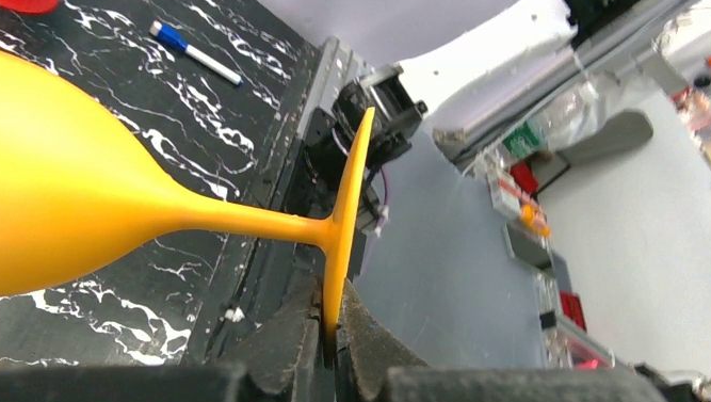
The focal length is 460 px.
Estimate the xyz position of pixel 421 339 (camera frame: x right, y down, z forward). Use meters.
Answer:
(0.078, 0.165, 0.543)

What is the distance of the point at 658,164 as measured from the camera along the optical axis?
2.623 m

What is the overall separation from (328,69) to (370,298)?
0.362 m

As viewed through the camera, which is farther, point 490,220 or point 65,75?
point 490,220

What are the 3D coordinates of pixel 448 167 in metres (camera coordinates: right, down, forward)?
(0.161, -0.056, 0.816)

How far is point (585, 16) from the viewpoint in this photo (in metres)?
0.497

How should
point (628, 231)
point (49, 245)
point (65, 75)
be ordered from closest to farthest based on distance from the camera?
point (49, 245) < point (65, 75) < point (628, 231)

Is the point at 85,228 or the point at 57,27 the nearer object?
the point at 85,228

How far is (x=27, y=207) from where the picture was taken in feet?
0.370

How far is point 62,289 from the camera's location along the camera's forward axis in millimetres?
310

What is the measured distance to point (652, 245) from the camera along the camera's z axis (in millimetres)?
2378

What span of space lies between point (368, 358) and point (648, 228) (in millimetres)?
2813

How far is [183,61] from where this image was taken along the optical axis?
50.8 cm

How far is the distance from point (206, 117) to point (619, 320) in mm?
2410

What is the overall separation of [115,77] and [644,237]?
2661 millimetres

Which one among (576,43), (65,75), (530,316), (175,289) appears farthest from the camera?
(530,316)

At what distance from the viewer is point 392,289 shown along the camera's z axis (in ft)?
1.819

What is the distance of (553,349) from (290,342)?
76.7 centimetres

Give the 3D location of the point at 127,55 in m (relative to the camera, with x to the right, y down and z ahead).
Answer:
(-0.229, -0.145, 0.457)

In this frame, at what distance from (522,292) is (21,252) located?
0.772 m

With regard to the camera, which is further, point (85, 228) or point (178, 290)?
point (178, 290)

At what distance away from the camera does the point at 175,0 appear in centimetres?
54.9

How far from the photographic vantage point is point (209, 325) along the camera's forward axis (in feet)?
1.237
